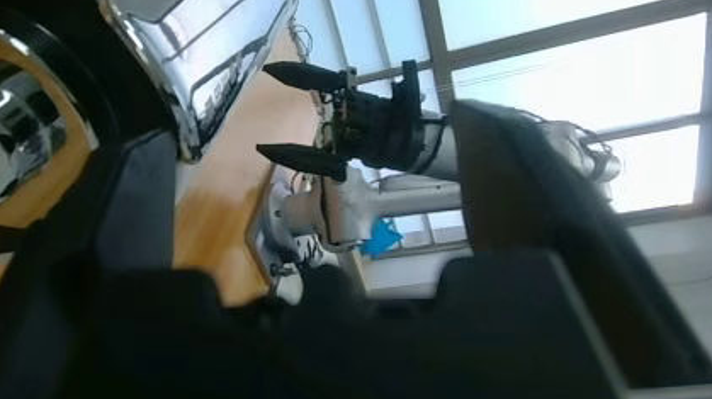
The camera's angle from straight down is 79 degrees.
